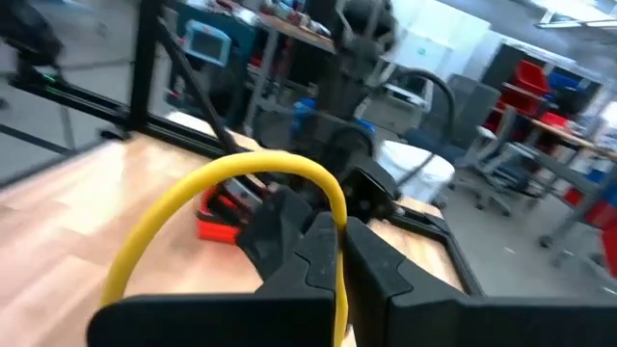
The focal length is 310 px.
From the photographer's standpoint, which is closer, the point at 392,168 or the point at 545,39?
the point at 392,168

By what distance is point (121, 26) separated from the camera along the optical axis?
425.8 centimetres

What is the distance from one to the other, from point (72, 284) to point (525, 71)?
4.603 m

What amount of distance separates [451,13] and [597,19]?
1.836 m

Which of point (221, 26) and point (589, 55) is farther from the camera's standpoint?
point (589, 55)

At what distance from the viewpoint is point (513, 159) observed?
3.301 m

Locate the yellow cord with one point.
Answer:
[215, 172]

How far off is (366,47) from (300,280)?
14.11 inches

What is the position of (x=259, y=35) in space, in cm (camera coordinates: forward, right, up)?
(246.4, -39.7, 110.9)

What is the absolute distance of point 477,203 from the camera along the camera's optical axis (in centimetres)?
332.5

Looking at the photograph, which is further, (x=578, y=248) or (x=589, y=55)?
(x=589, y=55)

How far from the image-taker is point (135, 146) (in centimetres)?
61.6

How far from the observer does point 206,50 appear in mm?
2286

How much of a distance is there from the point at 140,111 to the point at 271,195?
55.9 cm

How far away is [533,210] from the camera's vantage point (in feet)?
12.156

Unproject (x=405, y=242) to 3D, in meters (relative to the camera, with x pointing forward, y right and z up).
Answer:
(0.648, 0.197, -0.138)

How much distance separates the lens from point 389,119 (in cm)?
438.1

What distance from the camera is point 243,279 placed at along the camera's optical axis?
0.424 meters
